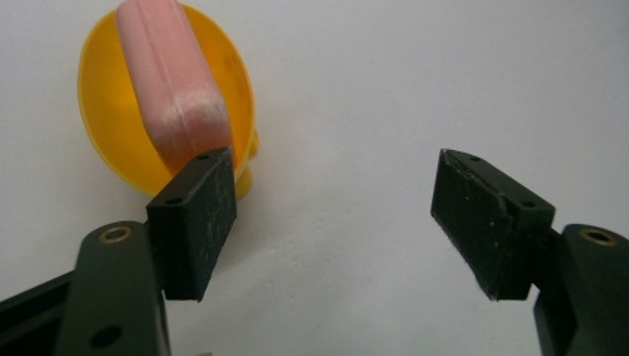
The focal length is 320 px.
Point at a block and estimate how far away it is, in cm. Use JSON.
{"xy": [174, 89], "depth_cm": 11.1}
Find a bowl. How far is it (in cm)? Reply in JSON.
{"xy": [117, 134], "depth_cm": 15.5}
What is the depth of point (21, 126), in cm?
18.9
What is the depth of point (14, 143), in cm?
18.3
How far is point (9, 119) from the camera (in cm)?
19.0
